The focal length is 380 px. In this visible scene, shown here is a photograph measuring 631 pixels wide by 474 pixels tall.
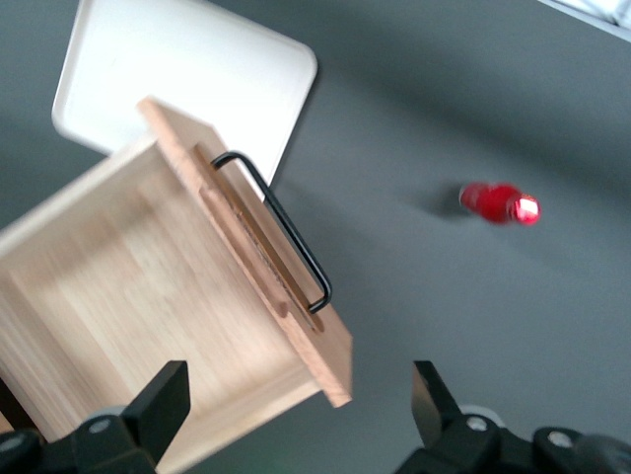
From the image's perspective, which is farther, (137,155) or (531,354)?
(531,354)

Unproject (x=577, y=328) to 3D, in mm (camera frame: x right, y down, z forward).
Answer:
(402, 142, 587)

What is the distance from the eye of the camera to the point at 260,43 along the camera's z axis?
56.9 cm

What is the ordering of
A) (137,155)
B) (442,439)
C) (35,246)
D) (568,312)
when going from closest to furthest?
(442,439) → (137,155) → (35,246) → (568,312)

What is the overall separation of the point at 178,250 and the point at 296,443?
0.448 m

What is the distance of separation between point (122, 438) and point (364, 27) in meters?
0.592

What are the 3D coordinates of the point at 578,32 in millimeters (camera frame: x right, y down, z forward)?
(359, -286, 524)

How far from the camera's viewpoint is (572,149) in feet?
1.796

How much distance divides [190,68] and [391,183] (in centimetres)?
35.8

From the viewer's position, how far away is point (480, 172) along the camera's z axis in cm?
56.6

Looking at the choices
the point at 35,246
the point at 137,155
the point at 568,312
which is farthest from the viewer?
the point at 568,312

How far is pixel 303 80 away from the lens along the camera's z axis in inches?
22.47

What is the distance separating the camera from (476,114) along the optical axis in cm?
55.4

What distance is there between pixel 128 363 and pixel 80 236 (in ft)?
0.515

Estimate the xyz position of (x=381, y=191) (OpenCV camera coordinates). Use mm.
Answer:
(94, -71, 585)

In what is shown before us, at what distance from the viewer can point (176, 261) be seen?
42.0cm

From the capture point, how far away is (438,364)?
2.032 feet

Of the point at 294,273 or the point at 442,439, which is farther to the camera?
the point at 294,273

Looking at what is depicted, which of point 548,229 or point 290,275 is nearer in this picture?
point 290,275

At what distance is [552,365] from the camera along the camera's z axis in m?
0.600

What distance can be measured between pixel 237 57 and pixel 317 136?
0.563 ft

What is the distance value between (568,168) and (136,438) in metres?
0.631

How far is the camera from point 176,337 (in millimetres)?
432
